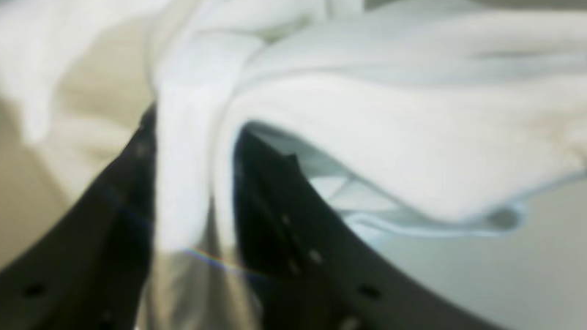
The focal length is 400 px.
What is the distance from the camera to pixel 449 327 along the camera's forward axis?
0.183ft

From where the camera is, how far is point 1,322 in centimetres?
4.5

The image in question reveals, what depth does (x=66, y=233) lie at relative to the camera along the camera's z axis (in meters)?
0.064

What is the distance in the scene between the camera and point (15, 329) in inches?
1.74

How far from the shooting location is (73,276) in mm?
55

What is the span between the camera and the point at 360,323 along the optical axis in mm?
54
